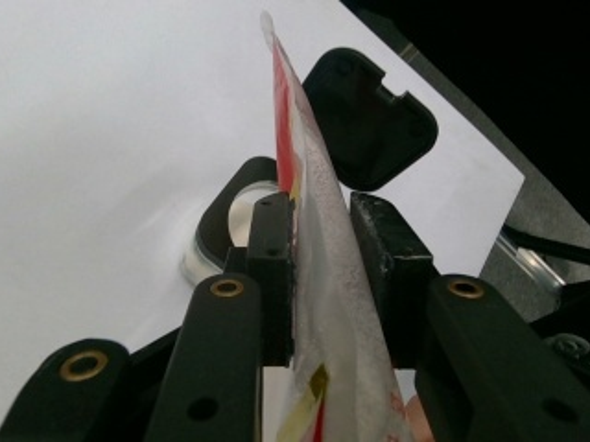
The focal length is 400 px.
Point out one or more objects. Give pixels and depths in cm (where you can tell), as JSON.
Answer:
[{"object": "container", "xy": [246, 216]}, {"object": "bag", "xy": [323, 277], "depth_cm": 8.4}]

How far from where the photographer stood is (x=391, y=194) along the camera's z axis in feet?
1.239

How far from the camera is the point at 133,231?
279 millimetres

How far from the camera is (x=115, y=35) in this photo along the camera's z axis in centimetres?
32.1

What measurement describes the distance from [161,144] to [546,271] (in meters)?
1.364

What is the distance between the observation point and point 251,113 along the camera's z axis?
34.8cm

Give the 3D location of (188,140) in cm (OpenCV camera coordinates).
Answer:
(-8.5, -6.4, 31.7)

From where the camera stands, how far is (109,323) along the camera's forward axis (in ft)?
0.836

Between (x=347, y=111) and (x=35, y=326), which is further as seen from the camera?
(x=35, y=326)

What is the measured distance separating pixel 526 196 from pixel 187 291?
4.678 feet

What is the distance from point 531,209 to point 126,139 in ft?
4.719

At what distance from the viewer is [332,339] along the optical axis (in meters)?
0.076

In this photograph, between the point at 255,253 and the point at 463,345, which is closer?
the point at 463,345

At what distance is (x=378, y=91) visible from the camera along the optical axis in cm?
19.8

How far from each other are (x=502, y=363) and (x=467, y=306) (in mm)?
14

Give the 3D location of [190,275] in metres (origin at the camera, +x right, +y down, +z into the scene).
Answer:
(-0.070, 0.036, 0.266)

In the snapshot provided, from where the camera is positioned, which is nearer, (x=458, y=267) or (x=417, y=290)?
(x=417, y=290)

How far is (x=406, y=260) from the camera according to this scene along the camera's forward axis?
0.079 metres
